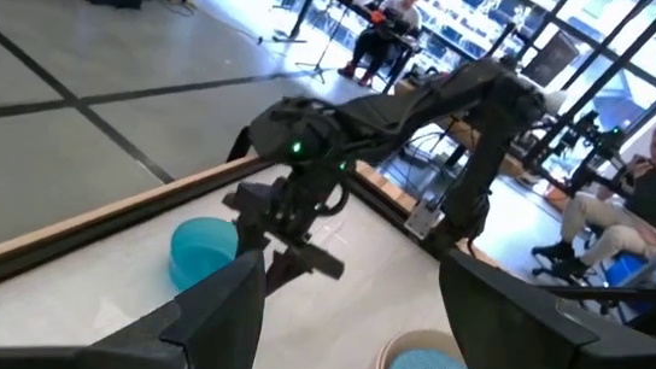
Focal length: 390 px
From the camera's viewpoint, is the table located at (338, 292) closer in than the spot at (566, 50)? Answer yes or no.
yes
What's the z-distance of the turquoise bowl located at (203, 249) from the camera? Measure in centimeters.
50.3 cm
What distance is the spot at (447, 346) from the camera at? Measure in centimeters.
47.1 cm
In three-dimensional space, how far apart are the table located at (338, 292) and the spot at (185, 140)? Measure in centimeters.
187.3 cm
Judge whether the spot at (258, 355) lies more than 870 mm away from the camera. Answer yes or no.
no
